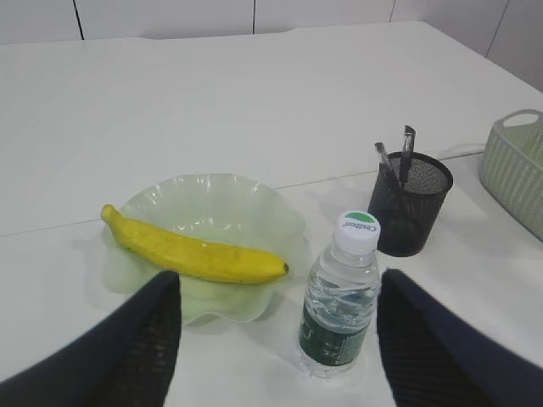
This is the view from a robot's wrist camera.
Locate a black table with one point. not in frame
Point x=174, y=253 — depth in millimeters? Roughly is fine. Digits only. 456
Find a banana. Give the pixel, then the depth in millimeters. x=195, y=253, 459 mm
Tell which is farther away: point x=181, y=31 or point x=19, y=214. point x=181, y=31
